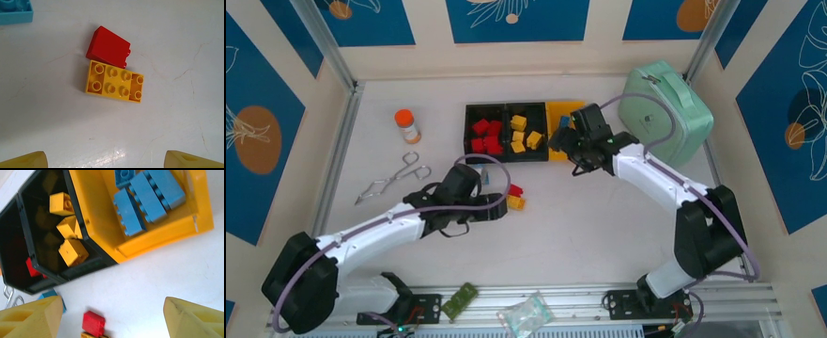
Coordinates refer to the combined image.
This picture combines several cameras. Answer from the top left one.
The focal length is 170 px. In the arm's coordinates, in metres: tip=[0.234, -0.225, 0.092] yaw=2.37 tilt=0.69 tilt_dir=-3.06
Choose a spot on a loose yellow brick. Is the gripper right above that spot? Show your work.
Loose yellow brick: pixel (113, 81)
Where the gripper would land: (68, 138)
Error right in the image: about 0.039 m
Error up in the image: about 0.055 m
Image right, in the arm's axes = (cos(yaw), sin(yaw)) = (cos(2.37), sin(2.37)) = (-0.717, 0.697)
Image up, in the arm's axes = (-sin(yaw), cos(yaw)) = (-0.697, -0.717)
Move = error right * image right + error up * image up = 0.039 * (-0.717, 0.697) + 0.055 * (-0.697, -0.717) = (-0.066, -0.012) m
New position = tip + move = (0.234, -0.225) + (-0.066, -0.012) = (0.168, -0.237) m
Distance to move = sqrt((-0.066)^2 + (-0.012)^2) = 0.067 m
Lined up (within 0.02 m)? 0.067 >= 0.02, so no
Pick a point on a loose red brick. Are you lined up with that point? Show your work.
Loose red brick: pixel (109, 52)
Where the gripper would land: (68, 138)
Error right in the image: about 0.036 m
Error up in the image: about 0.084 m
Image right, in the arm's axes = (cos(yaw), sin(yaw)) = (cos(2.37), sin(2.37)) = (-0.717, 0.697)
Image up, in the arm's axes = (-sin(yaw), cos(yaw)) = (-0.697, -0.717)
Move = error right * image right + error up * image up = 0.036 * (-0.717, 0.697) + 0.084 * (-0.697, -0.717) = (-0.084, -0.035) m
New position = tip + move = (0.234, -0.225) + (-0.084, -0.035) = (0.150, -0.260) m
Distance to move = sqrt((-0.084)^2 + (-0.035)^2) = 0.091 m
Lined up (within 0.02 m)? 0.091 >= 0.02, so no
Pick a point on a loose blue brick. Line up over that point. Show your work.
Loose blue brick: pixel (8, 10)
Where the gripper would land: (68, 138)
Error right in the image: about -0.053 m
Error up in the image: about 0.105 m
Image right, in the arm's axes = (cos(yaw), sin(yaw)) = (cos(2.37), sin(2.37)) = (-0.717, 0.697)
Image up, in the arm's axes = (-sin(yaw), cos(yaw)) = (-0.697, -0.717)
Move = error right * image right + error up * image up = -0.053 * (-0.717, 0.697) + 0.105 * (-0.697, -0.717) = (-0.035, -0.112) m
New position = tip + move = (0.234, -0.225) + (-0.035, -0.112) = (0.199, -0.337) m
Distance to move = sqrt((-0.035)^2 + (-0.112)^2) = 0.117 m
Already lined up (within 0.02 m)? 0.117 >= 0.02, so no
